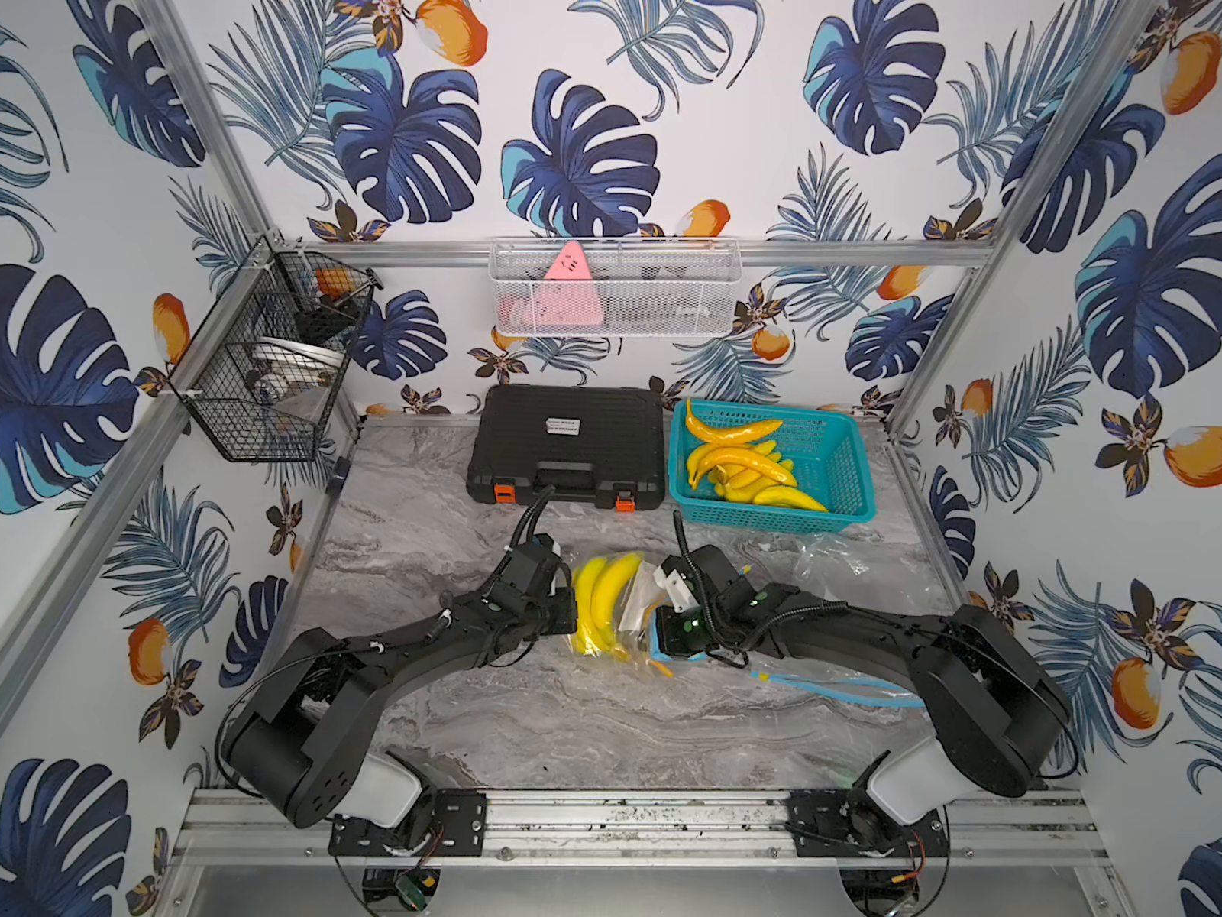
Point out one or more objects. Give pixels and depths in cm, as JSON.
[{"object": "black plastic tool case", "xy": [562, 446], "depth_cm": 110.3}, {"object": "aluminium front rail", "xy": [685, 833], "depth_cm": 76.1}]
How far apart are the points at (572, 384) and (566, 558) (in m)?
0.39
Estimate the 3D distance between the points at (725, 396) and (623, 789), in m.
0.80
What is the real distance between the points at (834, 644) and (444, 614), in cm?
39.6
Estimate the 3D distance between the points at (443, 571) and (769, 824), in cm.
63.4
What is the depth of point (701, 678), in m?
0.89
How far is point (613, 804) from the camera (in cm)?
78.8
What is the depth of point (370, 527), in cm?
107.4
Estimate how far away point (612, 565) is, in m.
0.93
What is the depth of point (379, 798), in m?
0.58
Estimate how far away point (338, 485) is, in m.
1.13
